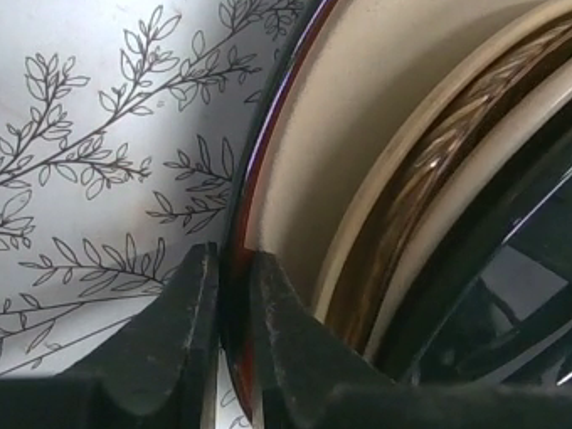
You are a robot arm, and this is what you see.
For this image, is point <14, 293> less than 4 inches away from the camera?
no
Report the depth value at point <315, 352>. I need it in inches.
Roughly 3.5 inches from the viewpoint.
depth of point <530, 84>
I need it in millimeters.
The depth is 139 millimeters.
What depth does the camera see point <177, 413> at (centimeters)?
7.1 centimeters, roughly.
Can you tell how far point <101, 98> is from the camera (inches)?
Around 4.9 inches.
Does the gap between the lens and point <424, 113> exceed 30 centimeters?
no
